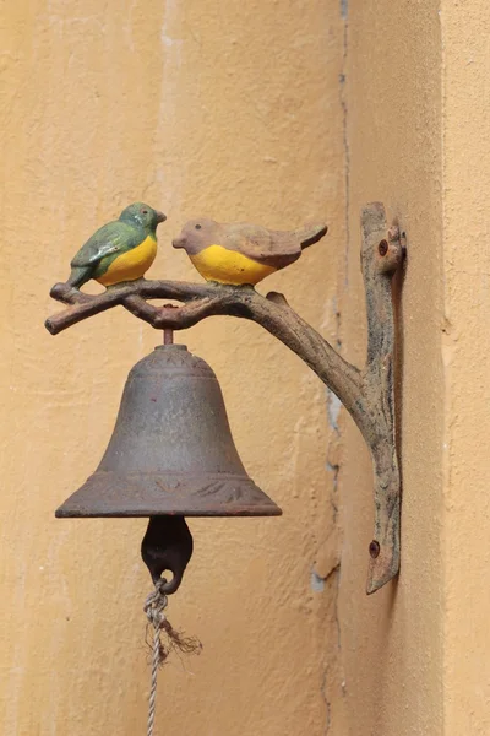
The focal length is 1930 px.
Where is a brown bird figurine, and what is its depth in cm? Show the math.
Location: (243, 249)
Edges: (174, 247), (325, 233)
Span in pixels = sqrt((325 - 174)^2 + (247 - 233)^2) = 152 px
Real span ≈ 8.2 cm
Depth = focal length * real span / span in pixels = 1930 * 8.2 / 152 = 104.1 cm
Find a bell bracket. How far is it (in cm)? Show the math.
Location: (306, 346)
Edges: (56, 283), (395, 434)
Span in pixels = sqrt((395 - 56)^2 + (434 - 283)^2) = 371 px
Real span ≈ 20.0 cm
Depth = focal length * real span / span in pixels = 1930 * 20.0 / 371 = 104.0 cm
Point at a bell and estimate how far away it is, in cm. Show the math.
Location: (169, 460)
Edges: (162, 590), (179, 345)
Span in pixels = sqrt((179 - 162)^2 + (590 - 345)^2) = 246 px
Real span ≈ 13.1 cm
Depth = focal length * real span / span in pixels = 1930 * 13.1 / 246 = 102.8 cm
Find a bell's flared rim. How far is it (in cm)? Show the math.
Location: (165, 497)
Edges: (55, 512), (268, 497)
Span in pixels = sqrt((268 - 55)^2 + (512 - 497)^2) = 214 px
Real span ≈ 11.1 cm
Depth = focal length * real span / span in pixels = 1930 * 11.1 / 214 = 100.1 cm
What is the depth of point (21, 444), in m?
1.221
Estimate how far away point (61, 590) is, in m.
1.211
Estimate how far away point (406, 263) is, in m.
1.044
